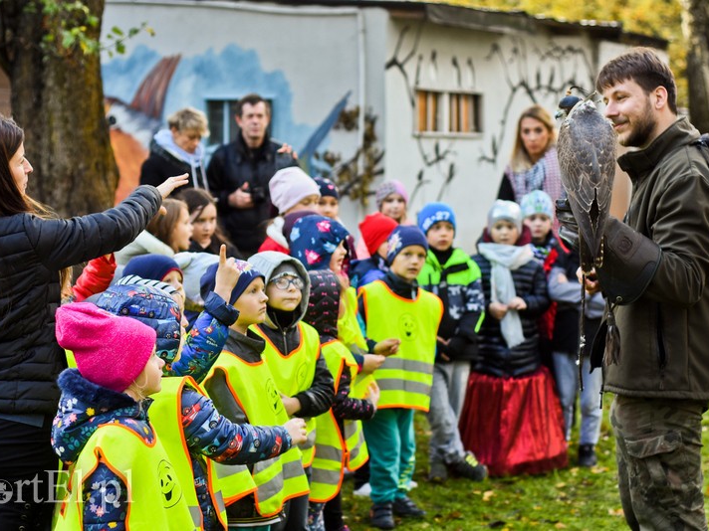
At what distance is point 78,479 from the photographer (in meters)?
3.38

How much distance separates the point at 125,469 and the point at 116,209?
3.64ft

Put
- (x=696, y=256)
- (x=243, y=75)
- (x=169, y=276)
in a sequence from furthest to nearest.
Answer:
1. (x=243, y=75)
2. (x=169, y=276)
3. (x=696, y=256)

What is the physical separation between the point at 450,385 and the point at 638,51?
12.3 feet

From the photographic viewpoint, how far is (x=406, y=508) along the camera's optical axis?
6.80 meters

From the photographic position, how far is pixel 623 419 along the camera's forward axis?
14.6 feet

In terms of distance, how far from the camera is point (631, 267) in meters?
4.10

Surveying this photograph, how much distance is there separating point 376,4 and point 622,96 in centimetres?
865

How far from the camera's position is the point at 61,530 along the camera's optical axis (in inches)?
136

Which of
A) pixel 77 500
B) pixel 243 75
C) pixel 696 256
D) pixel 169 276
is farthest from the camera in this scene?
pixel 243 75

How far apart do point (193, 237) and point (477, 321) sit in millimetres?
2130

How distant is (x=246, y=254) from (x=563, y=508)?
3.04 m

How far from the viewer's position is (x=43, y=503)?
405 centimetres

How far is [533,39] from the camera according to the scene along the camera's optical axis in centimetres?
1620

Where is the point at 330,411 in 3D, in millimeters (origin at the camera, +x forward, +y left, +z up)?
(5760, 131, -782)

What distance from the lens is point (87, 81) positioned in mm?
8273

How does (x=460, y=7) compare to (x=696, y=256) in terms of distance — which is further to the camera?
(x=460, y=7)

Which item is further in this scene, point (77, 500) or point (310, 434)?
point (310, 434)

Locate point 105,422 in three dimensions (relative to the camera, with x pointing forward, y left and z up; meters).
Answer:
(3.42, 0.80, -0.50)

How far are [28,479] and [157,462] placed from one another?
0.78 meters

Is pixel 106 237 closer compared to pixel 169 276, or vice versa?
pixel 106 237

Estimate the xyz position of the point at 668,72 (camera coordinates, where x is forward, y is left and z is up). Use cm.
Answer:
(449, -131, 81)

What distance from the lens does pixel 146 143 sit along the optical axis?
1360 cm
